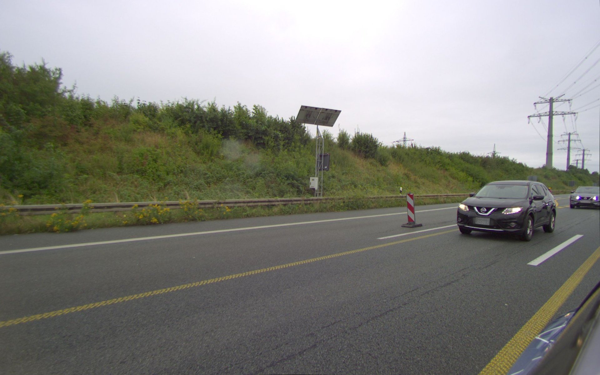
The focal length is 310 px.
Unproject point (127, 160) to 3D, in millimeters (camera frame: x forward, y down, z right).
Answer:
(16818, -1218, -9118)

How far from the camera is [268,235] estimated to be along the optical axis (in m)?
8.89

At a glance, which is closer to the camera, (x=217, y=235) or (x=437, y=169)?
(x=217, y=235)

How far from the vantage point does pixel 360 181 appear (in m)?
27.1

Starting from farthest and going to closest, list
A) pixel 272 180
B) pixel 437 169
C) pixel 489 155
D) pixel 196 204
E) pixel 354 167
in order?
pixel 489 155, pixel 437 169, pixel 354 167, pixel 272 180, pixel 196 204

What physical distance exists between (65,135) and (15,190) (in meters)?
4.91

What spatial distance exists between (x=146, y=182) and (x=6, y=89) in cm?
753

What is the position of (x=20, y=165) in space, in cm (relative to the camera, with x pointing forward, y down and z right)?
(1268, -74, -1125)

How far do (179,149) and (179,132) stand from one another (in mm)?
1183

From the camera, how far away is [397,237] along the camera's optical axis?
865cm

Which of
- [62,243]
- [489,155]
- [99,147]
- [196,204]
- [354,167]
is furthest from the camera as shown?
[489,155]

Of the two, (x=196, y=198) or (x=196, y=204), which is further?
(x=196, y=198)

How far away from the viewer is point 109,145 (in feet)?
57.6

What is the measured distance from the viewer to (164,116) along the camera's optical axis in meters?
21.5

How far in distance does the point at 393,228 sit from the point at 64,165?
47.6 ft

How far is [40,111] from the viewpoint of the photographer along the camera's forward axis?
51.1 feet

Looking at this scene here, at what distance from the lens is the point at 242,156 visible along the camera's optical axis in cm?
2333

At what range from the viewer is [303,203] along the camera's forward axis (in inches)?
637

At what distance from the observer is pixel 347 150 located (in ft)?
114

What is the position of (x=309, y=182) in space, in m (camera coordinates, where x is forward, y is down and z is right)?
(21.95, -0.14, 0.95)

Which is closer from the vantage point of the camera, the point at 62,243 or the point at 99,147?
the point at 62,243

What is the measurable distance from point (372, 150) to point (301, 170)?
1651cm

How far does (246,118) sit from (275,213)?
43.8 feet
